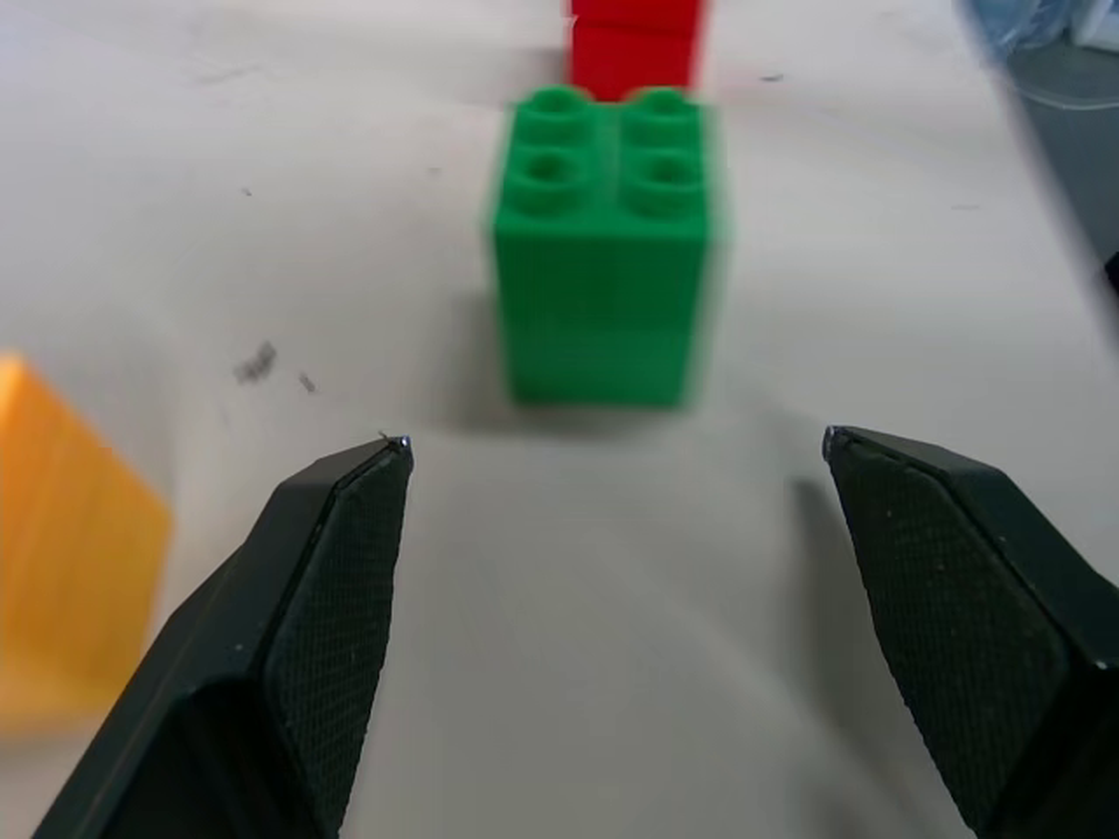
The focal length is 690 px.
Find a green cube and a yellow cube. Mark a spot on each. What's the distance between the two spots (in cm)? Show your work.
Green cube: pixel (604, 201), depth: about 9.1 cm
Yellow cube: pixel (83, 525), depth: about 8.5 cm
Difference across the image: about 7.7 cm
Depth difference = 9.1 - 8.5 = 0.6 cm
Distance = sqrt(difference across the image^2 + depth difference^2) = sqrt(7.7^2 + 0.6^2) = 7.7 cm
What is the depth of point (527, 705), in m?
0.09
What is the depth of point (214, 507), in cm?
10.6
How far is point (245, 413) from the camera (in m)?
0.12
